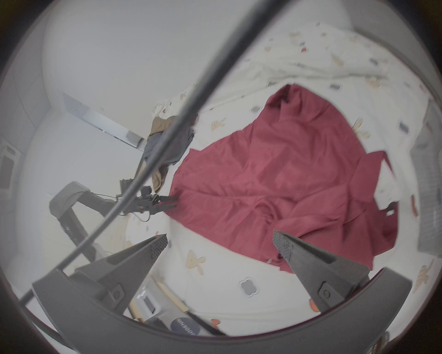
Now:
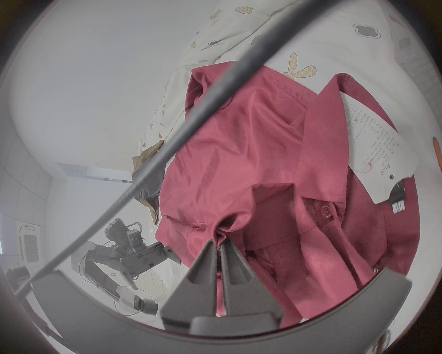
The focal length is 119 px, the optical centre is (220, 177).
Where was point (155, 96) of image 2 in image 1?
[199, 71]
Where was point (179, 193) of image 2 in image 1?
[219, 170]
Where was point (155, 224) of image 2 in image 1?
[156, 191]
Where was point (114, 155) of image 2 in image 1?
[124, 108]
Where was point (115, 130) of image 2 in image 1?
[140, 84]
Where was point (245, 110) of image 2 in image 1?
[320, 133]
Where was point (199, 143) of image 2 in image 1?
[270, 137]
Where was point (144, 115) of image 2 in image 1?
[177, 83]
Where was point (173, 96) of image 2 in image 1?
[233, 82]
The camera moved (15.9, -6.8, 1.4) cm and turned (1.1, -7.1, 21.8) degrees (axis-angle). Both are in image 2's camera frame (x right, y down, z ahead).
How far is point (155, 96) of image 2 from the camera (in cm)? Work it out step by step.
In image 1: (199, 71)
Lens distortion: too large to triangulate
Depth ≈ 82.0 cm
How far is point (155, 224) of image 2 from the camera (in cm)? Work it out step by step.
In image 1: (156, 191)
Lens distortion: too large to triangulate
Depth ≈ 62.4 cm
